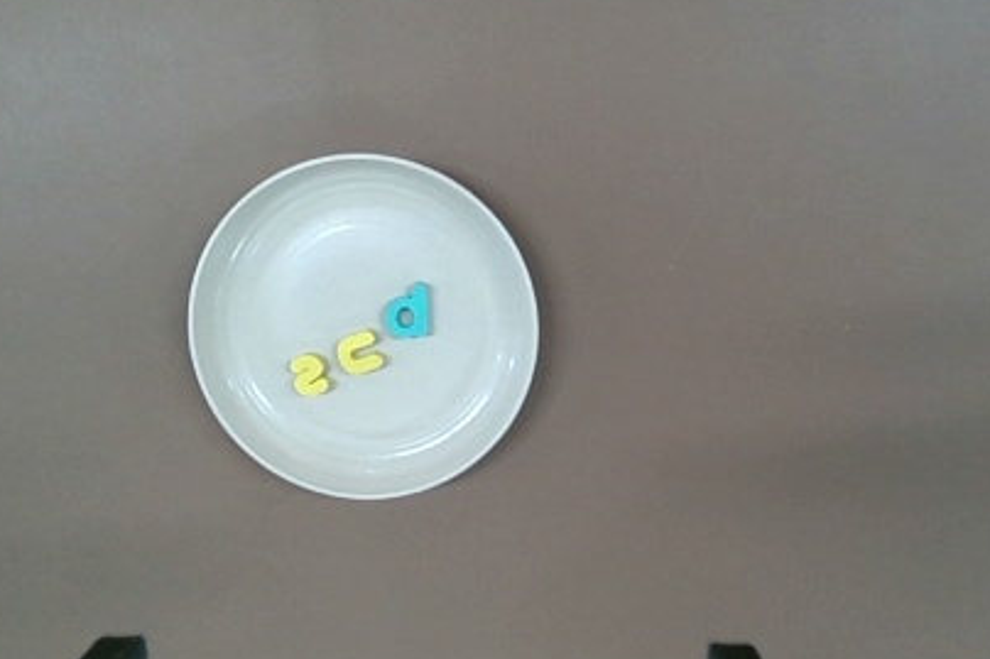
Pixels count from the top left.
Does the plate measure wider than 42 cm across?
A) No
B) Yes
A) No
